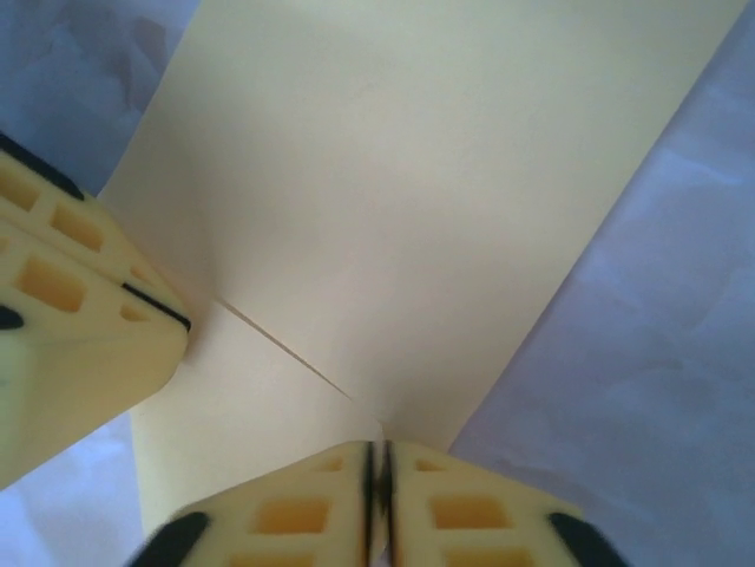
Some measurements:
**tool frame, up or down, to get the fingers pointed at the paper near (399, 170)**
up

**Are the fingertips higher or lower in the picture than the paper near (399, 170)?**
lower

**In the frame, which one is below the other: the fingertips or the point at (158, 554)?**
the point at (158, 554)

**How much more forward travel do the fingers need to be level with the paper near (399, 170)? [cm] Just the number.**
2.7

